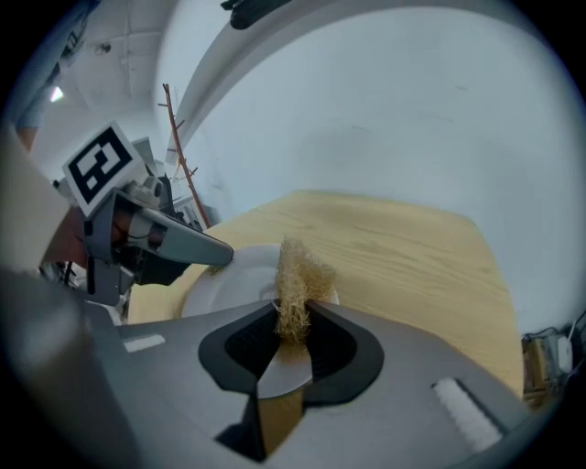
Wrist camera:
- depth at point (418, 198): 11.1 inches
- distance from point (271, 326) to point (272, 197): 25.2 inches
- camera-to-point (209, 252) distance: 5.0 inches
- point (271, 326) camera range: 3.3 inches
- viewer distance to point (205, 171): 42.3 inches
